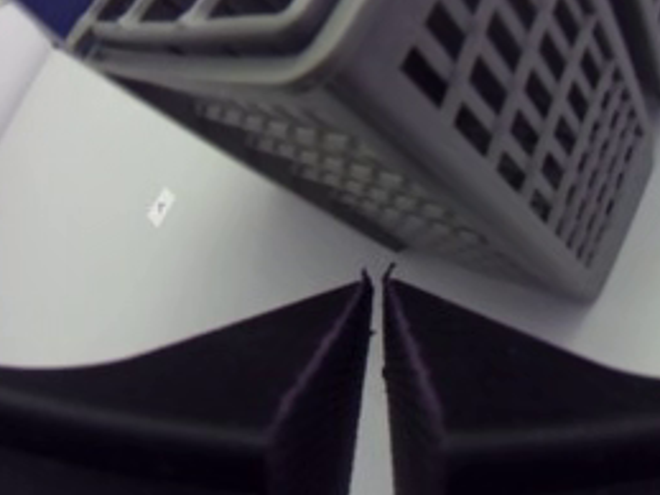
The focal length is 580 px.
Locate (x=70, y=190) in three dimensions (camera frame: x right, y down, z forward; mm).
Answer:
(-180, -33, 370)

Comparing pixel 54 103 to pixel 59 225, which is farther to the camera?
pixel 54 103

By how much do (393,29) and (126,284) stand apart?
0.251 meters

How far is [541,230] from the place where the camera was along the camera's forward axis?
0.109 metres

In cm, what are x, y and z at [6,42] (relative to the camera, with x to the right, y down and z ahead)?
(-34.8, -19.7, 51.4)

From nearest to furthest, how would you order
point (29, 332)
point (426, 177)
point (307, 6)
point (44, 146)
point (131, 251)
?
point (307, 6)
point (426, 177)
point (131, 251)
point (29, 332)
point (44, 146)

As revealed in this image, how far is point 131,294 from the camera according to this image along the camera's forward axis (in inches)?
11.04

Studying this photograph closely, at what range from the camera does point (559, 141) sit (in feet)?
0.353

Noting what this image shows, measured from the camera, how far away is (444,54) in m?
0.075

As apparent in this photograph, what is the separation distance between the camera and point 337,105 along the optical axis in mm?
69

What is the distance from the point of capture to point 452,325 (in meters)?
0.081

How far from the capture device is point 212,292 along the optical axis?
0.792 ft

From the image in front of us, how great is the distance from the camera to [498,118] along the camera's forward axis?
0.089m

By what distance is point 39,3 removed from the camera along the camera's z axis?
94mm

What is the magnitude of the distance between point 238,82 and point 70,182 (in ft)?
1.152

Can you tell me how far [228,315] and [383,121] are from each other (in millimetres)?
171

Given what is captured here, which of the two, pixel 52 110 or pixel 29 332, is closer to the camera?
pixel 29 332

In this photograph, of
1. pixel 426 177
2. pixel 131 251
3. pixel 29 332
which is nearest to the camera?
pixel 426 177

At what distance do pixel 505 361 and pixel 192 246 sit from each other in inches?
8.38

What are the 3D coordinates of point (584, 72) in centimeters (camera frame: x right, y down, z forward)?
(5.3, -3.5, 10.7)

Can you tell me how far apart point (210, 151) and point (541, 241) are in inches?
7.86

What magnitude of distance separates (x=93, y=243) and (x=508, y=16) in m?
0.296

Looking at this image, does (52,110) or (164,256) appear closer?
(164,256)
